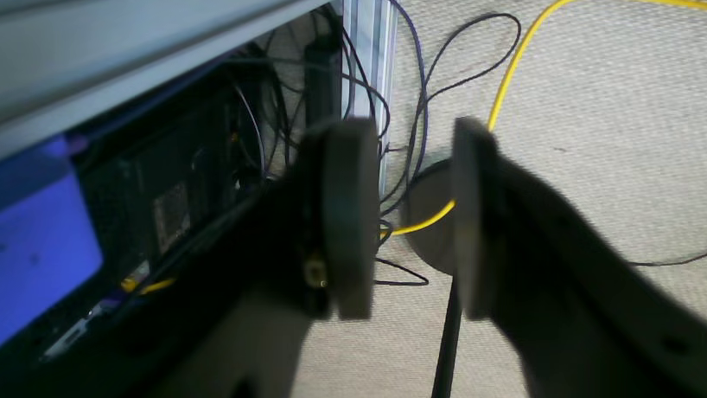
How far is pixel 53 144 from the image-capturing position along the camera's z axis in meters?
0.170

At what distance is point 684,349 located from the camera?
51 mm

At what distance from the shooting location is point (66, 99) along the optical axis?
175 mm

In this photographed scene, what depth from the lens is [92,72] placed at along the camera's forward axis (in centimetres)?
18.3

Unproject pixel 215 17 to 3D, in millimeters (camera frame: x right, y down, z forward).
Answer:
(-68, -91, 244)

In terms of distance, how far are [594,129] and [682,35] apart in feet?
0.500

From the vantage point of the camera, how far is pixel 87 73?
181mm

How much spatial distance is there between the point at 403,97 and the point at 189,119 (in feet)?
0.920

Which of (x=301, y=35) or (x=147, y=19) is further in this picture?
(x=301, y=35)

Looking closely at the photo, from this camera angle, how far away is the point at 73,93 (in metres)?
0.177

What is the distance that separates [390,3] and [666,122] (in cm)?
39.5

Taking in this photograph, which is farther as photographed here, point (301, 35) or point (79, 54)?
point (301, 35)

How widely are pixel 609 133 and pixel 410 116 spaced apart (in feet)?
0.908

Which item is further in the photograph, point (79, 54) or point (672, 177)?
point (672, 177)

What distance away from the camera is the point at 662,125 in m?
0.577

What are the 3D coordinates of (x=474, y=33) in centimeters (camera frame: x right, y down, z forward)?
(15.8, -21.5, 59.3)

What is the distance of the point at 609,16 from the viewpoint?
0.532 m

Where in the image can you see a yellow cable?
(679, 2)
